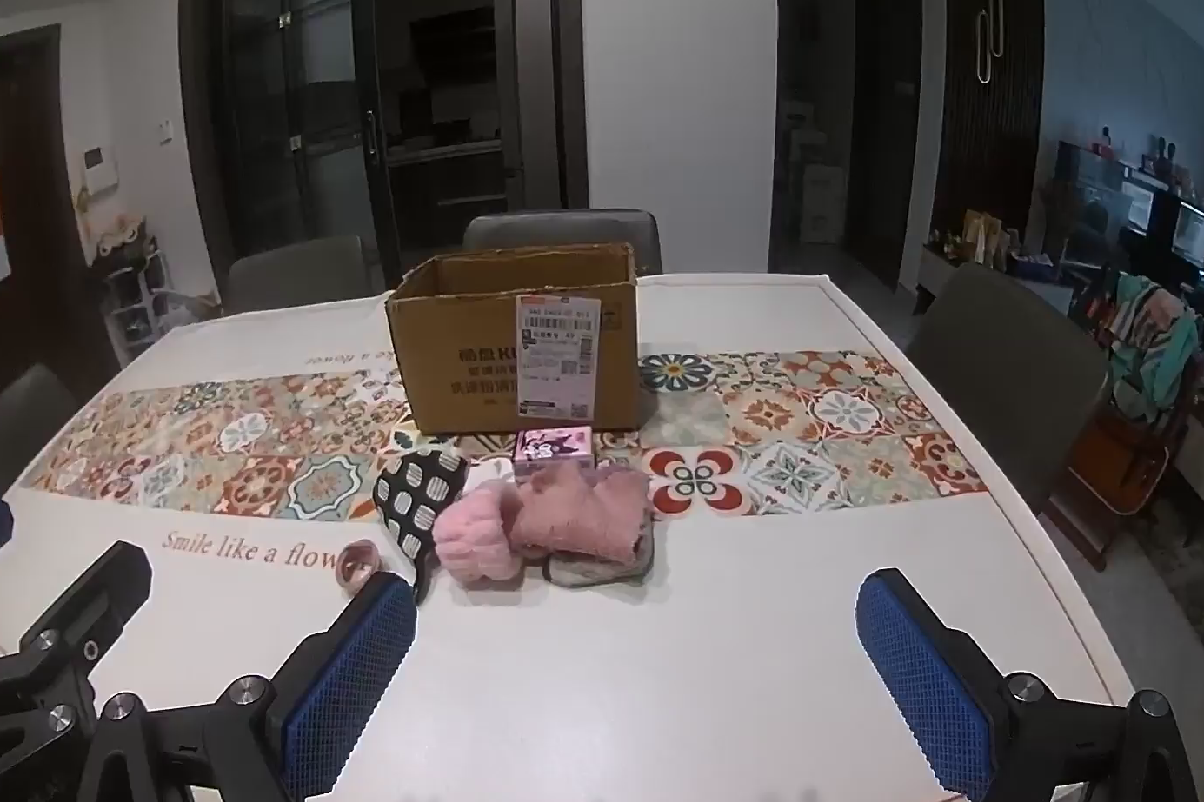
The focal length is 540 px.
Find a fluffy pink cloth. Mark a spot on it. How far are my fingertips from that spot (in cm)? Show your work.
Where the fingertips would meet: pixel (639, 564), depth: about 12.9 cm
Fluffy pink cloth: pixel (572, 510), depth: about 37.2 cm
Forward = object depth - fingertip depth = 37.2 - 12.9 = 24.3 cm
Right of the fingertips: about -4.5 cm
Down from the fingertips: about 2.9 cm
Total distance = sqrt(forward^2 + right^2 + down^2) = sqrt(24.3^2 + (-4.5)^2 + 2.9^2) = 24.9 cm
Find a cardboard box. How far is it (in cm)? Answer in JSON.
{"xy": [451, 314], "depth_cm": 44.6}
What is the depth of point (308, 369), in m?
0.666
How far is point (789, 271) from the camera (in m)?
3.071
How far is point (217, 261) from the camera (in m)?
1.586
